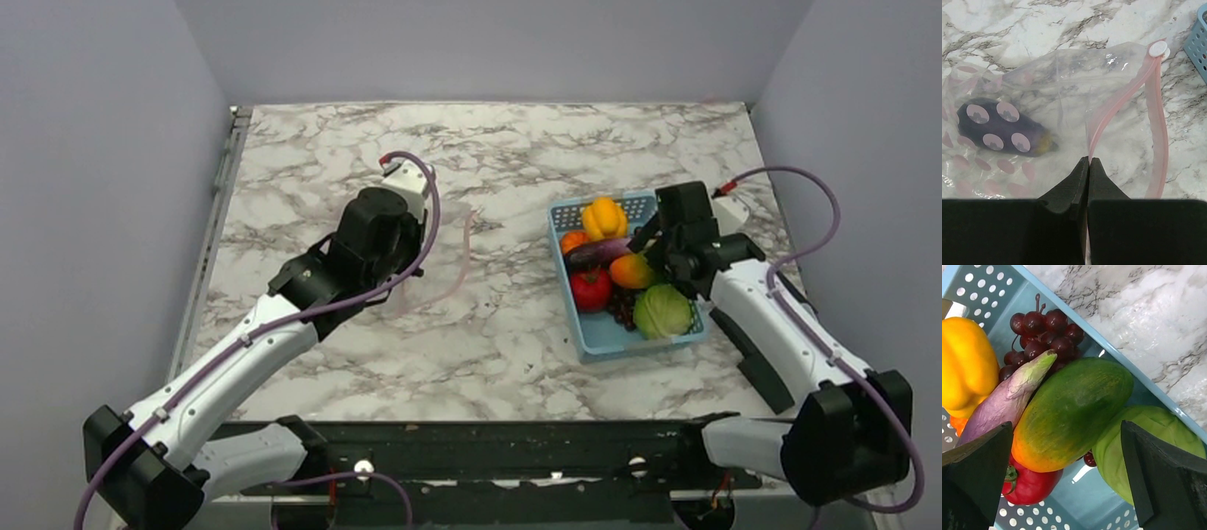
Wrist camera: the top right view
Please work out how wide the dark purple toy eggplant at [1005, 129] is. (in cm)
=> About 7.9 cm
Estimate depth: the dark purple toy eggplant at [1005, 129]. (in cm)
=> About 35.0 cm
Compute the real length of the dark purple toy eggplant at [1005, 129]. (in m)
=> About 0.153 m
